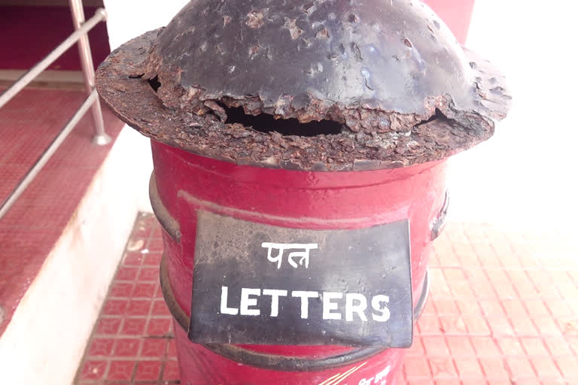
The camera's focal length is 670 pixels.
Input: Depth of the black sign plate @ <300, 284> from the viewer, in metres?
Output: Around 0.773 metres.
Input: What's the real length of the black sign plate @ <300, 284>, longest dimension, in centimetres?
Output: 25.0 centimetres or so.
